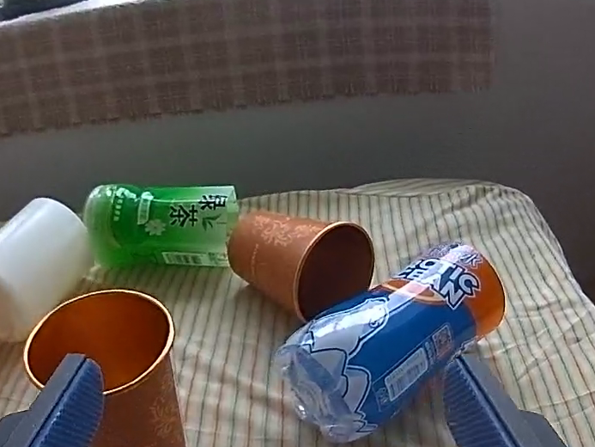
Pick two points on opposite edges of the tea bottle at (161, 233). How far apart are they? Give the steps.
Real size ≈ 5.8 cm
Edge pixels: (161, 186), (161, 263)
Size in pixels = 263 - 186 = 77 px
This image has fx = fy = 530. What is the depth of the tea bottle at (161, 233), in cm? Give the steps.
Distance from the camera = focal length × real size / size in pixels = 530 × 5.8 / 77 = 39.9 cm
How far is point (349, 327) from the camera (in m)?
0.245
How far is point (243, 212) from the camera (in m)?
0.484
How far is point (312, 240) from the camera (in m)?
0.309
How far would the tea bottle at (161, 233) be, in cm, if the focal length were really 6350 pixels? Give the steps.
Distance from the camera = focal length × real size / size in pixels = 6350 × 5.8 / 77 = 478.3 cm
